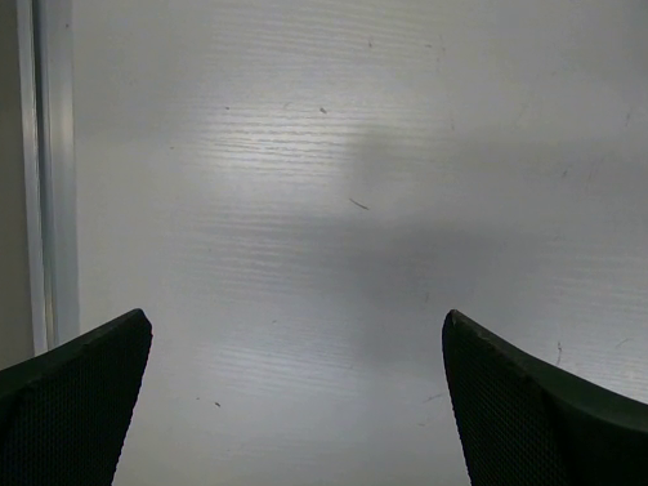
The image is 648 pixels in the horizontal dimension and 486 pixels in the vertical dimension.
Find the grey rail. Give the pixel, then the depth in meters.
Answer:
(49, 139), 0.314 meters

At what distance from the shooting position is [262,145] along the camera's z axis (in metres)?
0.298

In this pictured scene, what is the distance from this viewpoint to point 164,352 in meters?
0.323

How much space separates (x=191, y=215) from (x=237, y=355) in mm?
92

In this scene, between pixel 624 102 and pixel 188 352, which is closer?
pixel 624 102

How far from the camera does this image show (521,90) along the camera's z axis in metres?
0.281

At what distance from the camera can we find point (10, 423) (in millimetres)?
79

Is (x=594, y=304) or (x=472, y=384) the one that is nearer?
(x=472, y=384)

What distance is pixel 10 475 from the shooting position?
0.078 metres

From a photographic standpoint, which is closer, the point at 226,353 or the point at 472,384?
the point at 472,384

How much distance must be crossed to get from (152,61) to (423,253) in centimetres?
19.4

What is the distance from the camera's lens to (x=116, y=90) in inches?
11.84

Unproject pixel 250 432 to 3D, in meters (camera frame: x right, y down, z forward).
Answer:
(-0.048, 0.125, 0.327)

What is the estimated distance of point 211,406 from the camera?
1.071ft

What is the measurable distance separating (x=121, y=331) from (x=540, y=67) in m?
0.256

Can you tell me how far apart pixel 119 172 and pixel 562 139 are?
10.19 inches

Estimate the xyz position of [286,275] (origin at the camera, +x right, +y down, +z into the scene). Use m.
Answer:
(-0.023, 0.020, 0.309)

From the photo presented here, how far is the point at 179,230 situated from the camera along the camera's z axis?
31.0 cm
